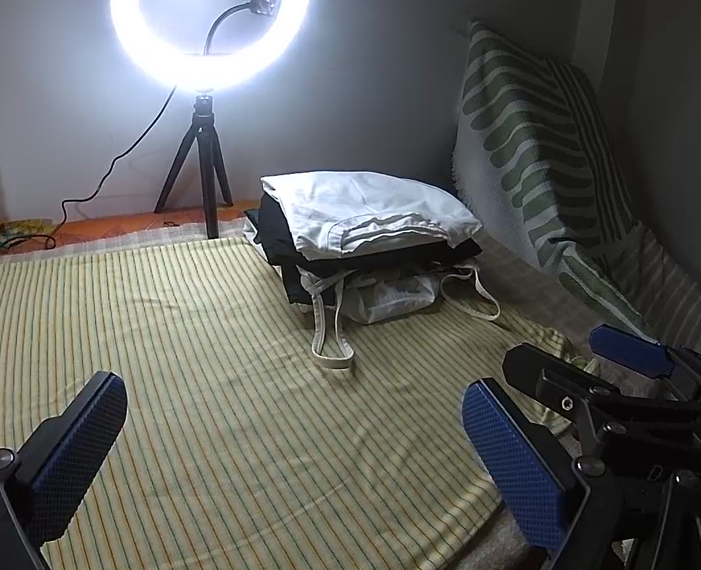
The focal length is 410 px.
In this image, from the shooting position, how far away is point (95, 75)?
42.1 cm

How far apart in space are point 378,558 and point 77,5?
0.68 meters

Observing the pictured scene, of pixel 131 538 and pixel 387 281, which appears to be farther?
pixel 387 281

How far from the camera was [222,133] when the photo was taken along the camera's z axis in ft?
1.96

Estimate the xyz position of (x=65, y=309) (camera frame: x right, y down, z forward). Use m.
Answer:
(-0.309, 0.032, 0.367)

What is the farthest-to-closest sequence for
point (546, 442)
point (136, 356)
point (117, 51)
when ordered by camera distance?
point (117, 51) → point (136, 356) → point (546, 442)

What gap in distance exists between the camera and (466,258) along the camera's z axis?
1.733 feet

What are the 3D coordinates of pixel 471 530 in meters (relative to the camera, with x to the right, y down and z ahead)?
(0.100, 0.190, 0.265)

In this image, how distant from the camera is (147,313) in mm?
398

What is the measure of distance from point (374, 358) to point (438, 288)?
0.474ft

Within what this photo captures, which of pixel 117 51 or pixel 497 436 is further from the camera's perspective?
pixel 117 51

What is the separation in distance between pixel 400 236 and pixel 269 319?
0.18 meters

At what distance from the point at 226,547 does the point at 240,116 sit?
0.59 meters

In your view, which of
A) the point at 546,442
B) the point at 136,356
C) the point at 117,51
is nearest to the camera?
the point at 546,442

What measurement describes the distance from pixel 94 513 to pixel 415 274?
1.401 feet

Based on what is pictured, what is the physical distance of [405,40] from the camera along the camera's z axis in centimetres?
67.2

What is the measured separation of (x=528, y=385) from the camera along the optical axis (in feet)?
0.49

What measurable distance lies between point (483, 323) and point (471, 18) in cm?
66.3

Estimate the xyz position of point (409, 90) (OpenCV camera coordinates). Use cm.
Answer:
(12.9, -38.3, 74.2)

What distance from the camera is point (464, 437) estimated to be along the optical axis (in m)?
0.35

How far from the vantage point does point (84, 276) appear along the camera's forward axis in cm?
42.1

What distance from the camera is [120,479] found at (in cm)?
24.1
